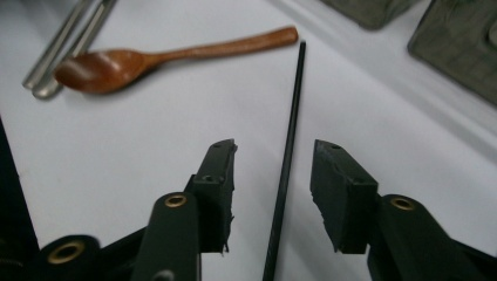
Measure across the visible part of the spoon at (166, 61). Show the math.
True span: about 17.7 cm
Endpoints: (57, 79), (293, 42)
Apparent span = sqrt((293 - 57)^2 + (79 - 42)^2) = 239 px
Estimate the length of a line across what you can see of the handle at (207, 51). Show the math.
True span: about 11.3 cm
Endpoints: (148, 64), (296, 34)
Apparent span = sqrt((296 - 148)^2 + (64 - 34)^2) = 151 px
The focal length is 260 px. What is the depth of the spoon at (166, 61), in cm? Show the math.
Distance = focal length * true span / apparent span = 260 * 17.7 / 239 = 19.3 cm
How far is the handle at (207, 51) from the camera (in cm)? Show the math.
Distance = focal length * true span / apparent span = 260 * 11.3 / 151 = 19.5 cm
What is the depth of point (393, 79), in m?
0.17
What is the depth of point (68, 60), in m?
0.19
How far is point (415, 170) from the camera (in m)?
0.14
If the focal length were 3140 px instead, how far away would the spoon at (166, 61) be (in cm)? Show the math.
Distance = focal length * true span / apparent span = 3140 * 17.7 / 239 = 232.5 cm
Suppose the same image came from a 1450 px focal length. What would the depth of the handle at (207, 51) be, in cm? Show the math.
Distance = focal length * true span / apparent span = 1450 * 11.3 / 151 = 108.5 cm
